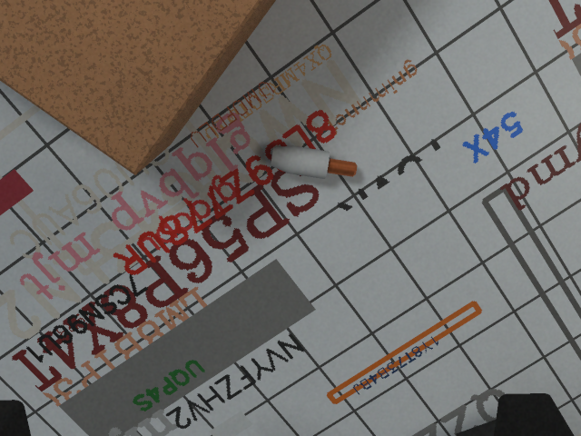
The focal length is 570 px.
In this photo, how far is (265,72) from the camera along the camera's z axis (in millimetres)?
208

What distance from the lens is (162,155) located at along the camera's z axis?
217 millimetres

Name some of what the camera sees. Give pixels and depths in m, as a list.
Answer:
- plug [310, 163]: 0.207 m

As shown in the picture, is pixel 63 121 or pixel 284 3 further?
pixel 284 3

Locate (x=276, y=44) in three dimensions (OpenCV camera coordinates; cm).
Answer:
(-0.5, -6.1, 20.5)

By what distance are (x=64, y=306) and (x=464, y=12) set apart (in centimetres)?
19.0

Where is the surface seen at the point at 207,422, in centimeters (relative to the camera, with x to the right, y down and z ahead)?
(-3.6, 8.9, 25.2)

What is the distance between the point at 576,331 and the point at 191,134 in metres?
0.180

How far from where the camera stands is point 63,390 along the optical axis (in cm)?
24.7

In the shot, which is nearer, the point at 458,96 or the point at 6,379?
the point at 458,96

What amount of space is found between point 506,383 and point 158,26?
20.1 cm

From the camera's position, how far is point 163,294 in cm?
23.4

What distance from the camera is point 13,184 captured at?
0.220 metres

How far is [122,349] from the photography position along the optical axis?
241 mm

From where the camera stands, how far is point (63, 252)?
0.228 m

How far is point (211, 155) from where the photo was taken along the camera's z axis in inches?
8.54

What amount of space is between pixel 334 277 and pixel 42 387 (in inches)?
5.13
